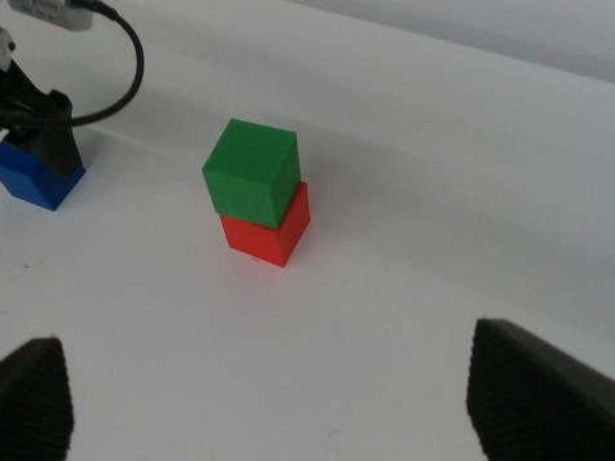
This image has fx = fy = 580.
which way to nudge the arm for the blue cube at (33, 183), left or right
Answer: Should be left.
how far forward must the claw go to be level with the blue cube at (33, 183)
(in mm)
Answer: I'd say 350 millimeters.
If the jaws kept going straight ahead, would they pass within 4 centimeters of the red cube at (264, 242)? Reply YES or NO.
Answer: NO
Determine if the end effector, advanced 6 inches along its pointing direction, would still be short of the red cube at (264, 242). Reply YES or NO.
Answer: YES
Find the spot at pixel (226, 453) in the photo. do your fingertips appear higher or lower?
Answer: In the photo, the fingertips appear higher than the spot at pixel (226, 453).
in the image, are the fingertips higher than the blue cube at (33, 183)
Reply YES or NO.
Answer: NO.
